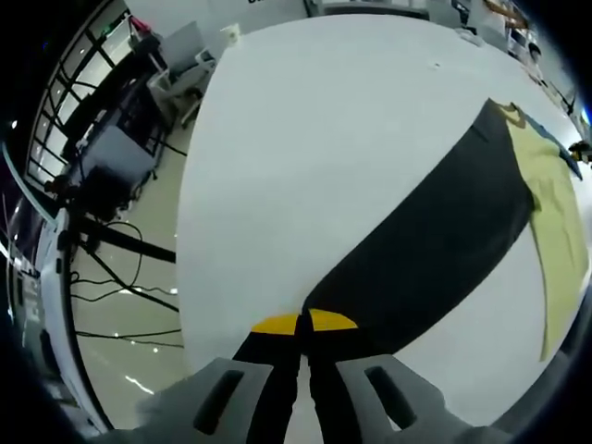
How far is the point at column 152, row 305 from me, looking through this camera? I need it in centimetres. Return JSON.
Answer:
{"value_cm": 103.9}
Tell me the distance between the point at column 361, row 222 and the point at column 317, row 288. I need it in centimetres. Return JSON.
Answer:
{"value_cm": 6.9}
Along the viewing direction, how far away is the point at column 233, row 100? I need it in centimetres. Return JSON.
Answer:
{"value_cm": 28.1}
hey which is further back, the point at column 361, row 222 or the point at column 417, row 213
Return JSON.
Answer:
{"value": "point at column 361, row 222"}
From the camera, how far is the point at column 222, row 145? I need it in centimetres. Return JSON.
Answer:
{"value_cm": 24.0}
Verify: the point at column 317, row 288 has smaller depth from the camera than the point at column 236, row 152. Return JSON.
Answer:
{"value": true}
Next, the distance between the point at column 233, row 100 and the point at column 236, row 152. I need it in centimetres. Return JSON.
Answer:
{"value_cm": 13.8}
